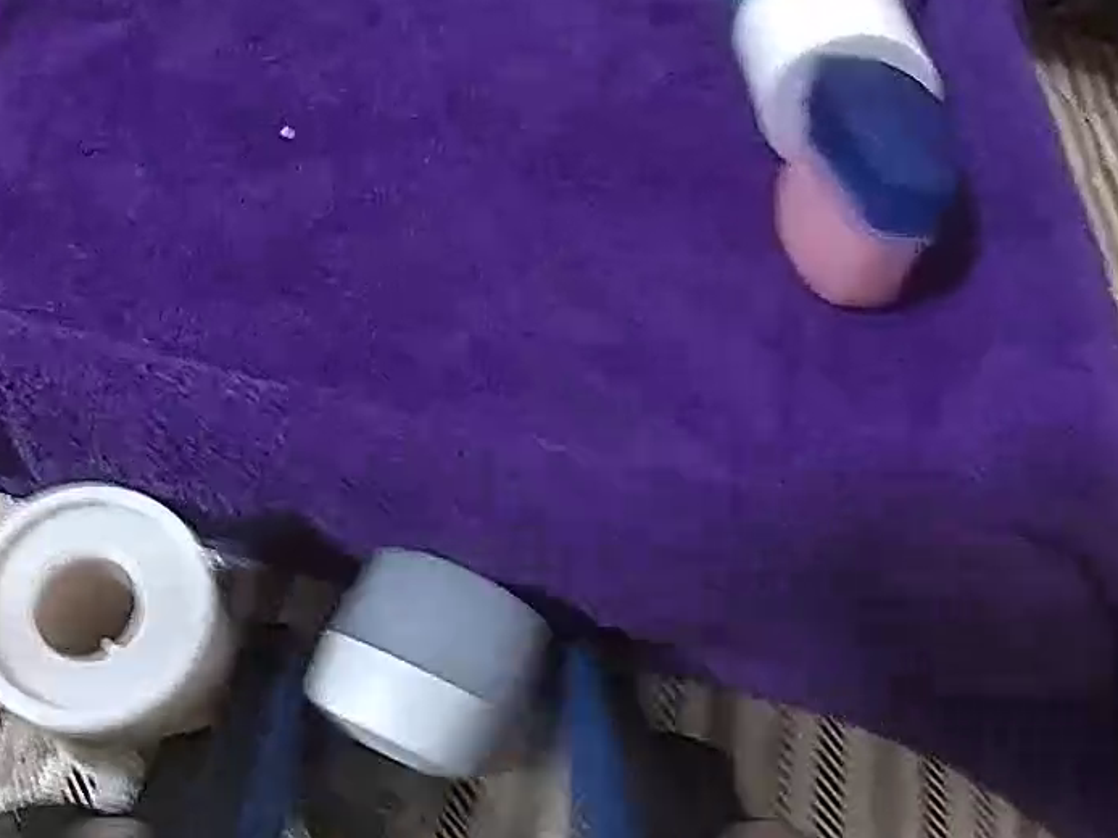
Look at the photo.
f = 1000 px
<question>If a scanner read this picture from top to bottom, which of the white tape roll or the pink cap at column 848, row 245 would get scanned last?</question>
<answer>the white tape roll</answer>
<question>Suppose someone rolled the pink cap at column 848, row 245 directly at the white tape roll. Would it head toward the right or left of the photo?</question>
<answer>left</answer>
<question>Were the pink cap at column 848, row 245 and the white tape roll swapped, would the camera then see the white tape roll to the right or left of the pink cap at column 848, row 245?</question>
<answer>right</answer>
<question>If the photo is revealed on screen with an upward wipe, which of the pink cap at column 848, row 245 or the white tape roll shows up first?</question>
<answer>the white tape roll</answer>
